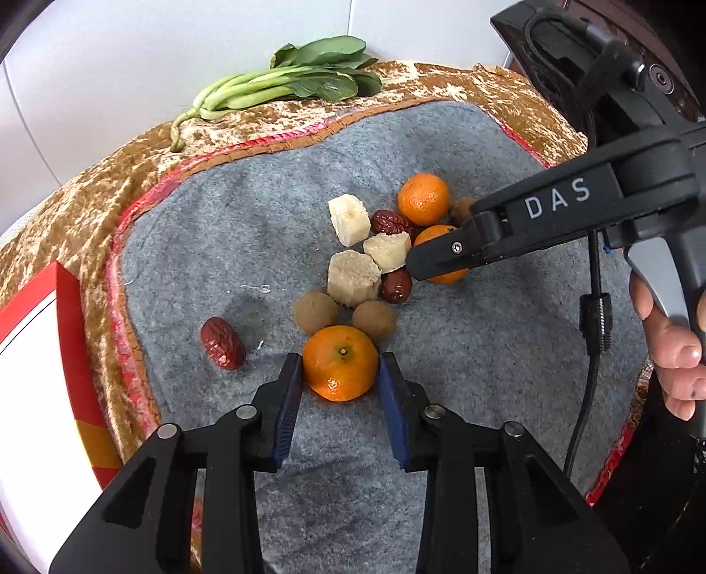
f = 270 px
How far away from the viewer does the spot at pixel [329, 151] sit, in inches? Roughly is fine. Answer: 7 inches.
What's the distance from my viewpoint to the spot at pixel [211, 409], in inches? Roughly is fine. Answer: 4 inches.
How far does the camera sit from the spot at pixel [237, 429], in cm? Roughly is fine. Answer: 7 centimeters.
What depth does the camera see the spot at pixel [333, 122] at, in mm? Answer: 204 millimeters.
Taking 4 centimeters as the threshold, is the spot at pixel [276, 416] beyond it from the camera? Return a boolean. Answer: True
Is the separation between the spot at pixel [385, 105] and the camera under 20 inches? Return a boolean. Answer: True
